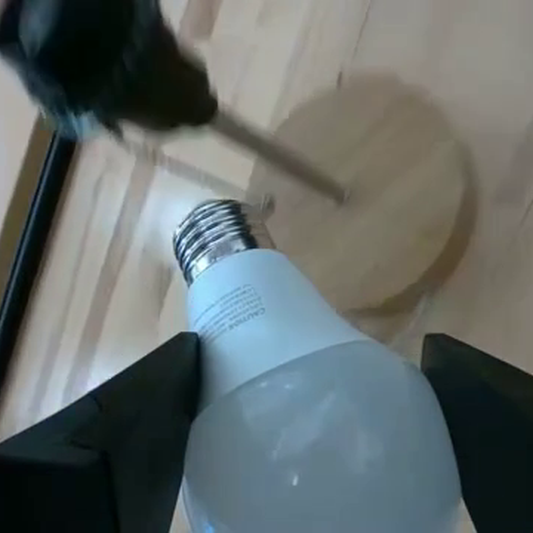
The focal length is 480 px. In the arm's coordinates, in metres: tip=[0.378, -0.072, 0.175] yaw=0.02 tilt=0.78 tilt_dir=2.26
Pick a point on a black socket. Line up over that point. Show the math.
Black socket: at (95, 67)
Going straight down, the gripper lands at: (313, 354)
Gap right in the image ~ -0.049 m
Gap up in the image ~ 0.077 m
Image right, in the arm's axes = (cos(yaw), sin(yaw)) = (cos(0.02), sin(0.02)) = (1.000, 0.020)
Image up, in the arm's axes = (-sin(yaw), cos(yaw)) = (-0.020, 1.000)
Move = gap right * image right + gap up * image up = -0.049 * (1.000, 0.020) + 0.077 * (-0.020, 1.000) = (-0.051, 0.076) m
Target = tip + move = (0.378, -0.072) + (-0.051, 0.076) = (0.327, 0.004) m
Distance to move = sqrt((-0.051)**2 + 0.076**2) = 0.092 m
Already lined up (within 0.02 m)? 0.092 >= 0.02, so no
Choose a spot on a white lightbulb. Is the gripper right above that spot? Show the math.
White lightbulb: at (302, 422)
Going straight down, the gripper lands at: (313, 354)
Gap right in the image ~ 0.008 m, after correcting for the viewing angle (in raw pixels, the point is left of the landing spot)
Gap up in the image ~ -0.014 m
Image right, in the arm's axes = (cos(yaw), sin(yaw)) = (cos(0.02), sin(0.02)) = (1.000, 0.020)
Image up, in the arm's axes = (-sin(yaw), cos(yaw)) = (-0.020, 1.000)
Move = gap right * image right + gap up * image up = 0.008 * (1.000, 0.020) + (-0.014) * (-0.020, 1.000) = (0.008, -0.014) m
Target = tip + move = (0.378, -0.072) + (0.008, -0.014) = (0.386, -0.086) m
Distance to move = sqrt(0.008**2 + (-0.014)**2) = 0.016 m
Lined up (within 0.02 m)? 0.016 < 0.02, so yes
